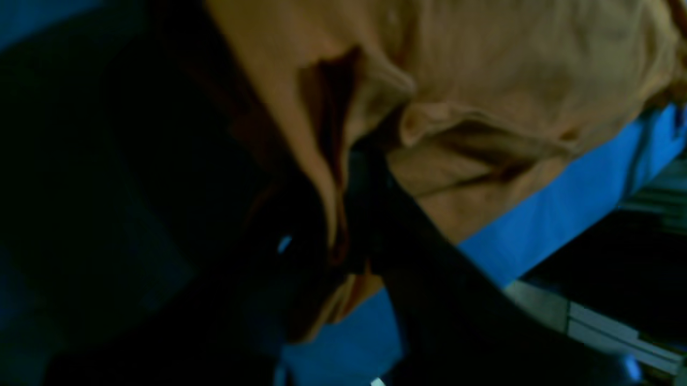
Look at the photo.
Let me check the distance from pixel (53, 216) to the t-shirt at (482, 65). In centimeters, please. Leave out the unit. 17.9
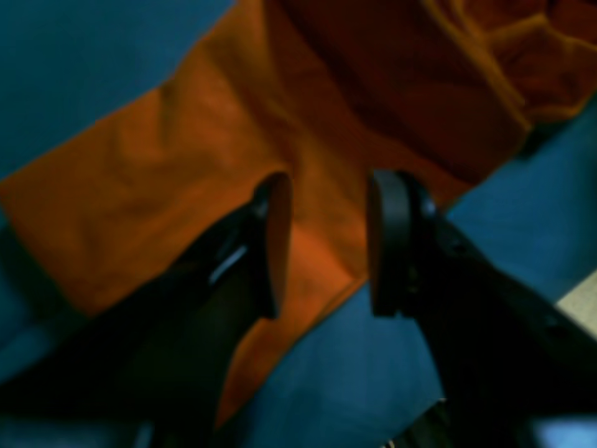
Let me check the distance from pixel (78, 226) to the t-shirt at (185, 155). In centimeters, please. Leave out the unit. 5.8
